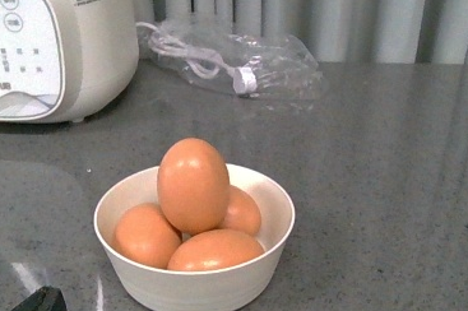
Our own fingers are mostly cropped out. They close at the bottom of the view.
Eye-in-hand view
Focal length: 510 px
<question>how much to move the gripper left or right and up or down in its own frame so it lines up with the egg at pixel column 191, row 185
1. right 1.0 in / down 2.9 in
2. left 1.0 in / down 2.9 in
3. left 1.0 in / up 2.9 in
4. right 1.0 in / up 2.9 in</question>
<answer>2.</answer>
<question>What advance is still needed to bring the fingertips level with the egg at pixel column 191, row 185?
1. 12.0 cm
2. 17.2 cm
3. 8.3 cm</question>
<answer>2.</answer>
